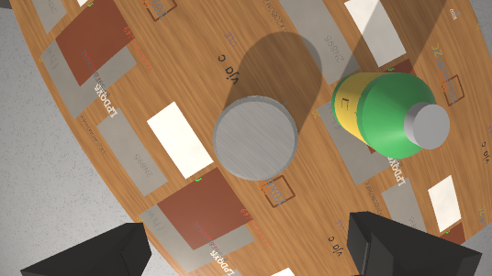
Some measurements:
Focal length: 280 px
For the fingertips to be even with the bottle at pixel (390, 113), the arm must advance 83 millimetres.
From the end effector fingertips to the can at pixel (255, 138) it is 167 millimetres.
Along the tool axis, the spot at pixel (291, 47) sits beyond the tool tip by 204 millimetres.
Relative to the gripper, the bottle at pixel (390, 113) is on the right.
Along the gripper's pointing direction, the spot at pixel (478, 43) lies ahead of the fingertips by 202 millimetres.
